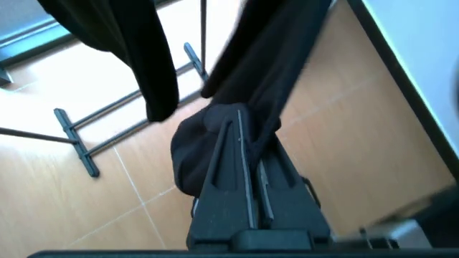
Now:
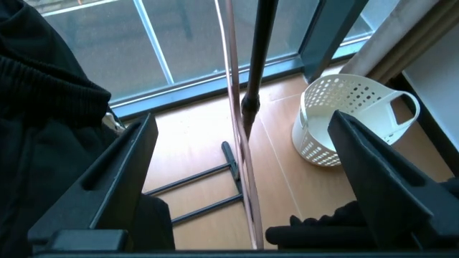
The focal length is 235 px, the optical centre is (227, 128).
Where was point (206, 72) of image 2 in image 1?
out of view
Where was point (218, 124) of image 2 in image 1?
[176, 27]
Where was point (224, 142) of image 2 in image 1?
[184, 44]
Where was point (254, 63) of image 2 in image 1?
out of view
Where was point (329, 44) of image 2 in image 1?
out of view
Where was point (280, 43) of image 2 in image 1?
out of view
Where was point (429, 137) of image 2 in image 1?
[359, 18]
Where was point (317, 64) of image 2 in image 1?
out of view
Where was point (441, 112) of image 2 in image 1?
out of view
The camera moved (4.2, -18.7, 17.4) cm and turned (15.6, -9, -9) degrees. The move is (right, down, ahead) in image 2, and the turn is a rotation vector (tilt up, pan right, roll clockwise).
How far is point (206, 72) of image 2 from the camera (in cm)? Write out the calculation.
In image 1: out of view, so can't triangulate
Depth by eye ≈ 125.1 cm
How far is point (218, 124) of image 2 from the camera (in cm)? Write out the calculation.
In image 1: (176, 27)
Lens distortion: small
With the camera's turn undone = (176, 27) rotated by (-15.6, 9, 9) degrees = (226, 94)
Disparity in y = 94 - 124 = -30 px
Pixels from centre = 94 - 128 = -34 px
Depth = (focal length × move down - pixels from centre × move ahead) / disparity = (235 × (-18.7) - (-34) × 17.4) / (-30) = (-4394.5 - (-591.6)) / (-30) = -3802.9 / (-30) = 126.8 cm
